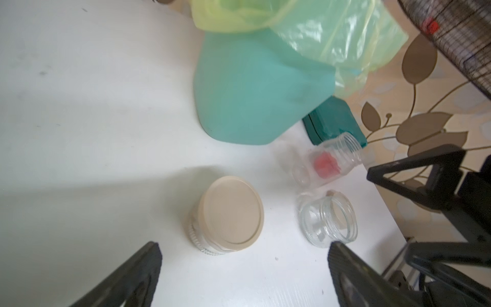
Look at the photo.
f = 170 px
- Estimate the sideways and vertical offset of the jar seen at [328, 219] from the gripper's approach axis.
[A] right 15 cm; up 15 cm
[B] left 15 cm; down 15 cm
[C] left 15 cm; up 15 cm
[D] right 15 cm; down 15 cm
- D
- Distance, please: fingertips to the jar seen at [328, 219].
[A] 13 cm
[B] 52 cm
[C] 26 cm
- C
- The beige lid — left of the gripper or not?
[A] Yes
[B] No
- A
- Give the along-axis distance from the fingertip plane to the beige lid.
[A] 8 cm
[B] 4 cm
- A
